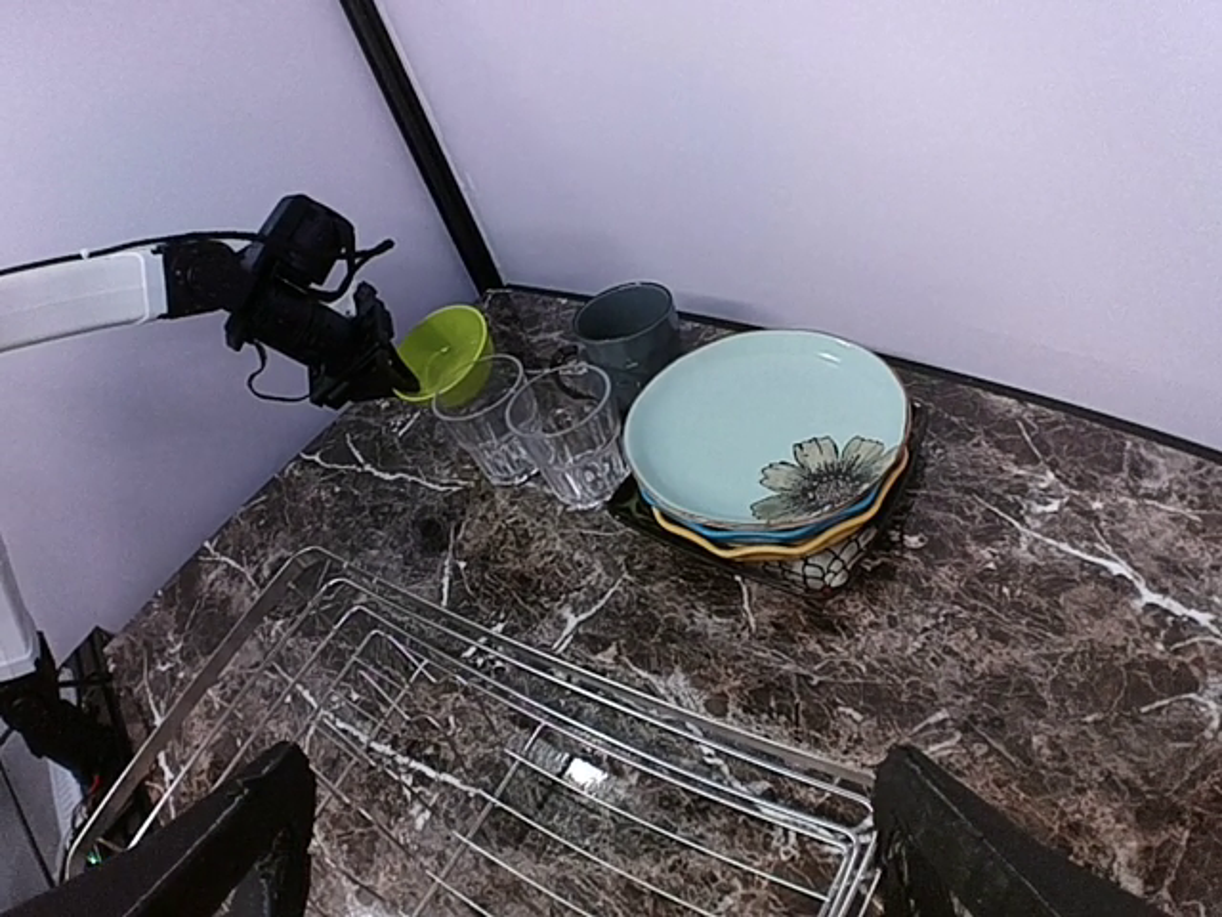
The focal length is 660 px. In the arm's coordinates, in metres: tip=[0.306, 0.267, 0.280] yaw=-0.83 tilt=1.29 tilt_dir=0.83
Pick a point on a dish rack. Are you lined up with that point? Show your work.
Dish rack: pixel (499, 778)
Spot straight below the gripper: below the image
Gap right in the image ~ -0.150 m
Gap up in the image ~ 0.110 m
Image right, in the arm's axes = (cos(yaw), sin(yaw)) = (cos(-0.83), sin(-0.83)) = (0.675, -0.738)
Image up, in the arm's axes = (-sin(yaw), cos(yaw)) = (0.738, 0.675)
Move = gap right * image right + gap up * image up = -0.150 * (0.675, -0.738) + 0.110 * (0.738, 0.675) = (-0.020, 0.185) m
Target = tip + move = (0.306, 0.267) + (-0.020, 0.185) = (0.286, 0.452) m
Distance to move = sqrt((-0.020)**2 + 0.185**2) = 0.186 m
Lined up (within 0.02 m)? 0.186 >= 0.02, so no
